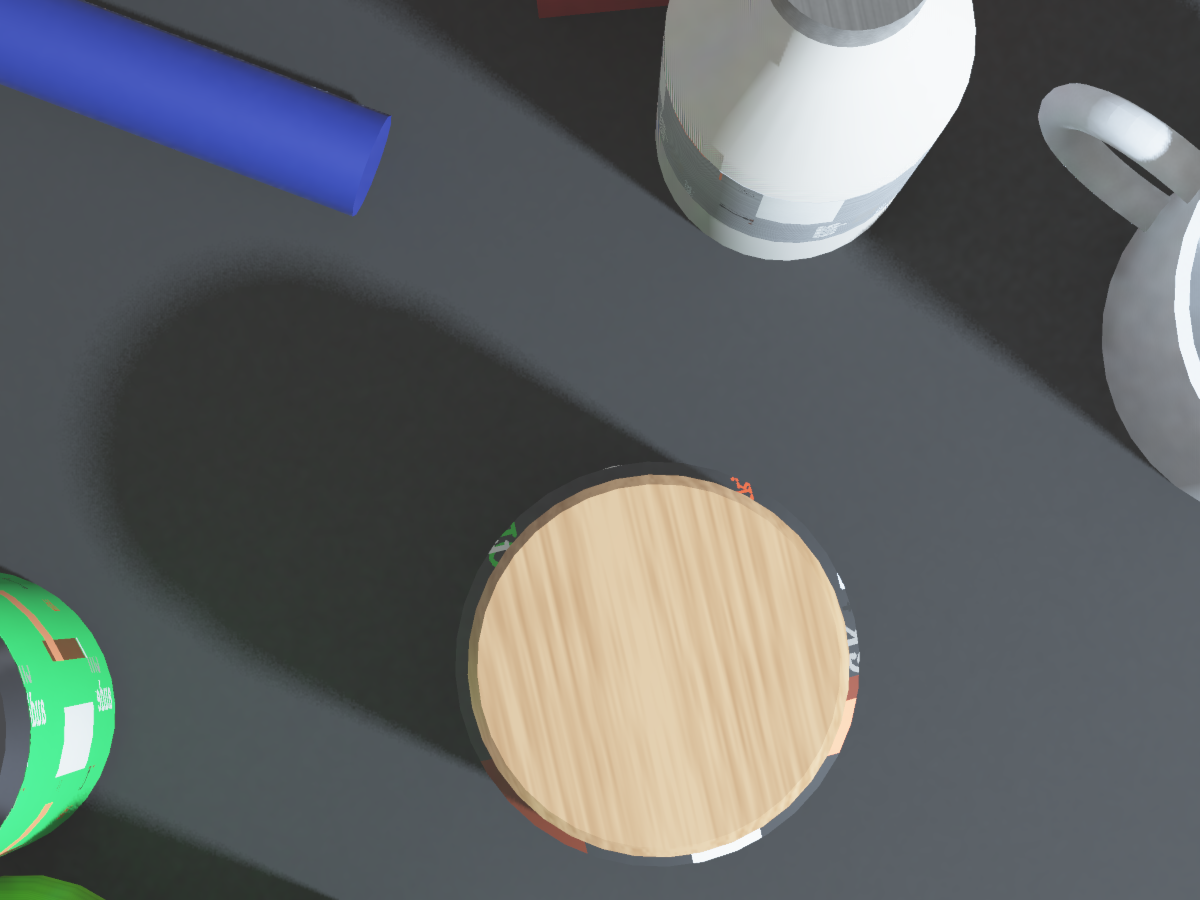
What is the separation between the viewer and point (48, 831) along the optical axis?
764 millimetres

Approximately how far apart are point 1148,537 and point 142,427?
0.236 meters

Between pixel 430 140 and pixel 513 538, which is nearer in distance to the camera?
pixel 513 538

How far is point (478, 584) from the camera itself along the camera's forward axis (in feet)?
2.262

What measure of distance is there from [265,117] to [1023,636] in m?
0.212

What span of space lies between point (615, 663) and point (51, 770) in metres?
0.121

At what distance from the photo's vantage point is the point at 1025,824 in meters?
0.778

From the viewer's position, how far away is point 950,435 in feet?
2.564

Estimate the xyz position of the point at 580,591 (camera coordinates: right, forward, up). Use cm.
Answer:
(-0.4, 67.1, -2.8)

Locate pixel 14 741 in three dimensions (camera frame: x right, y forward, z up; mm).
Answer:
(-115, 659, -57)

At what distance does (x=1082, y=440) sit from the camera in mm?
781

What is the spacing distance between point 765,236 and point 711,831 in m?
0.142

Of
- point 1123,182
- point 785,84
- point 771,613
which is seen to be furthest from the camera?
point 1123,182

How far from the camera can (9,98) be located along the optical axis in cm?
78.6

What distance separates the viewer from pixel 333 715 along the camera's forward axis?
779 mm

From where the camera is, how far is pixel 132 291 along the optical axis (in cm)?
78.4

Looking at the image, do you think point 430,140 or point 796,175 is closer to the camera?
point 796,175
